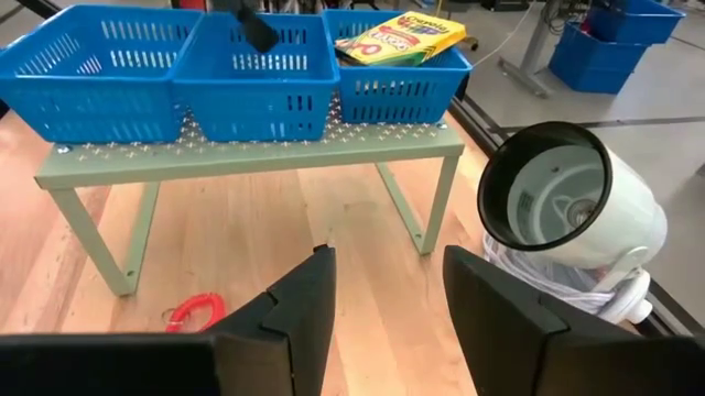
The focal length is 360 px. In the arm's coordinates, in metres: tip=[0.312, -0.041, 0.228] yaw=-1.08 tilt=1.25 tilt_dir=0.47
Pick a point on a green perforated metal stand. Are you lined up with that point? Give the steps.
Green perforated metal stand: at (255, 155)
Where the gripper would land, going straight down: below the picture
Error right in the picture: about -0.083 m
Error up in the picture: about 0.154 m
Picture right, in the arm's axes = (cos(yaw), sin(yaw)) = (cos(-1.08), sin(-1.08)) = (0.471, -0.882)
Picture up, in the arm's axes = (-sin(yaw), cos(yaw)) = (0.882, 0.471)
Move = error right * picture right + error up * picture up = -0.083 * (0.471, -0.882) + 0.154 * (0.882, 0.471) = (0.097, 0.146) m
Goal = tip + move = (0.312, -0.041) + (0.097, 0.146) = (0.409, 0.105) m
Length of the move = sqrt(0.097^2 + 0.146^2) = 0.175 m
Lined up (within 0.02 m)? 0.175 >= 0.02, so no
